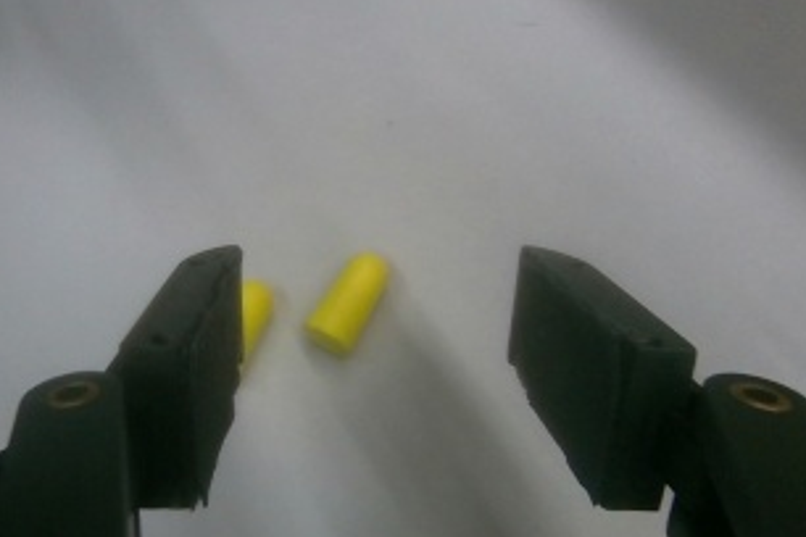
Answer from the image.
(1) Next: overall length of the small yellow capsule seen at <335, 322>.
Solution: I make the small yellow capsule seen at <335, 322> about 0.025 m.
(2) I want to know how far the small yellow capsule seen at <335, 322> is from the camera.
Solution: Close to 0.128 m.
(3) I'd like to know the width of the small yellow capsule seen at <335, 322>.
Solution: The small yellow capsule seen at <335, 322>: about 0.011 m.
